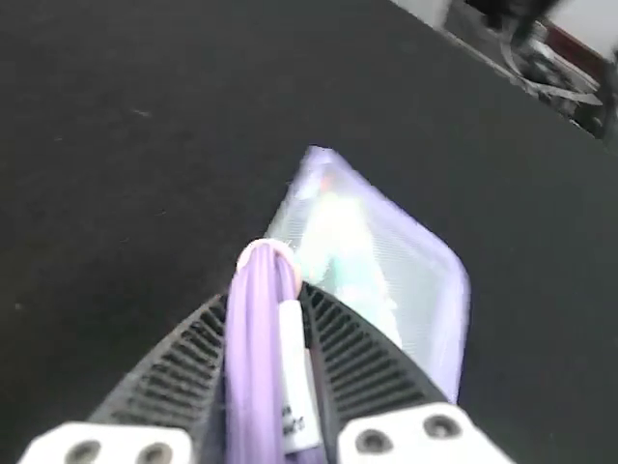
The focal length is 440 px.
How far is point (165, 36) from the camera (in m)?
0.309
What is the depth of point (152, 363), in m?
0.097
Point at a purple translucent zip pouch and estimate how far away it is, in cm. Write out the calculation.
Position in the image: (423, 318)
Edges: (289, 190), (465, 336)
Size in pixels = sqrt((465 - 289)^2 + (336 - 190)^2) = 229 px
Physical size ≈ 14.7 cm
Depth = focal length * physical size / size in pixels = 440 * 14.7 / 229 = 28.2 cm
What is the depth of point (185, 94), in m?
0.297
